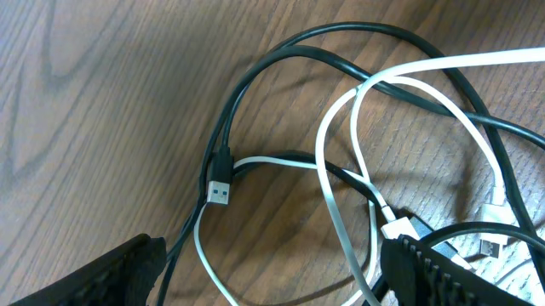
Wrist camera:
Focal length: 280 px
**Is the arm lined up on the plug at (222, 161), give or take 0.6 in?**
no

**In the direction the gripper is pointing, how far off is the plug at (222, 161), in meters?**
0.075 m

